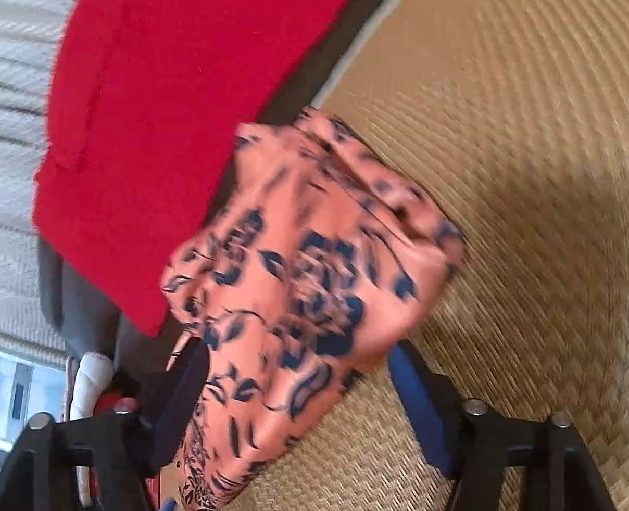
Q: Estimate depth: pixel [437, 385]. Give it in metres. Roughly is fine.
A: 0.08m
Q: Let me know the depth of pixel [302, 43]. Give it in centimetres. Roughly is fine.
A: 38cm
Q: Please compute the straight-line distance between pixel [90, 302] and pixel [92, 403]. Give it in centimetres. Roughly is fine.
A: 29cm
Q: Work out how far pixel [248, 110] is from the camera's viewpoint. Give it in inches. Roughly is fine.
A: 17in
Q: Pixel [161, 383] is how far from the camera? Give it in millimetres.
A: 78mm
